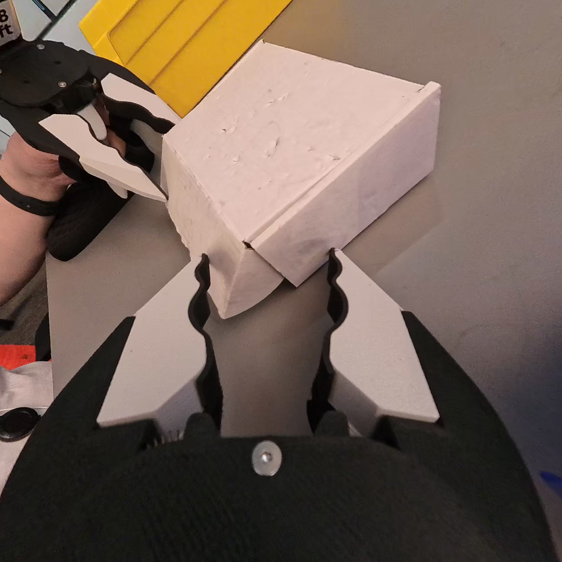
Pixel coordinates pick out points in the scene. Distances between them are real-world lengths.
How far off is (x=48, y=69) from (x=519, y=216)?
33.2cm

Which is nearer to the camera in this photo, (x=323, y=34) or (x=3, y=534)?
(x=3, y=534)

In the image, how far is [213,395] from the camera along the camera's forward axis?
0.162 meters

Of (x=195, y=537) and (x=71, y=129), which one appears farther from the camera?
(x=71, y=129)

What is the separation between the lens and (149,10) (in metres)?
0.238

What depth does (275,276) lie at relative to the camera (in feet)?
0.470

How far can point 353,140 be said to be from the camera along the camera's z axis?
116mm

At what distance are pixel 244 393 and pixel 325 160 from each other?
0.434 ft

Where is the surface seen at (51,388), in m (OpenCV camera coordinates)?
(-0.269, 0.125, 0.298)

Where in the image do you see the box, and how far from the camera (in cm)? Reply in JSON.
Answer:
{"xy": [280, 149], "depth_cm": 13.3}

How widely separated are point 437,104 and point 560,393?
125 mm

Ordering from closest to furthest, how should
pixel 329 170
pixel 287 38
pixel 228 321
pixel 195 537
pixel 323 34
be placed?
pixel 195 537 → pixel 329 170 → pixel 228 321 → pixel 323 34 → pixel 287 38

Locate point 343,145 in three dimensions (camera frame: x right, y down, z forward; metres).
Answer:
(0.028, -0.061, 0.117)

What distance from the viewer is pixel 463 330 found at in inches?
4.80

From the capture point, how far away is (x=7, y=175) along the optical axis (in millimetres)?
265

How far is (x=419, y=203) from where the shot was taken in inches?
5.99

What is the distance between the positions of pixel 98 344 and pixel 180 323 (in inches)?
7.86

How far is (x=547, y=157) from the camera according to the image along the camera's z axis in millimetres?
133

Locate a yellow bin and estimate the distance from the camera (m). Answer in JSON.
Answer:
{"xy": [195, 30], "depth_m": 0.271}
